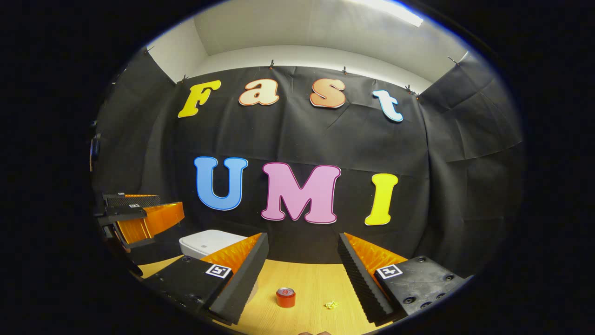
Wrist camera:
The camera's distance to the surface at (374, 187) comes out to 0.659 m.
In this photo, of the surface at (225, 140) and the wooden desktop at (316, 279), the more distant one is the surface at (225, 140).
Seen from the camera, the surface at (264, 166) lies at a depth of 0.666 m.
Measured from the camera, the surface at (393, 133) is 0.675 m away.
The photo places the surface at (321, 209) at a depth of 0.653 m.
From where the picture was taken, the surface at (283, 251) is about 0.668 m away.
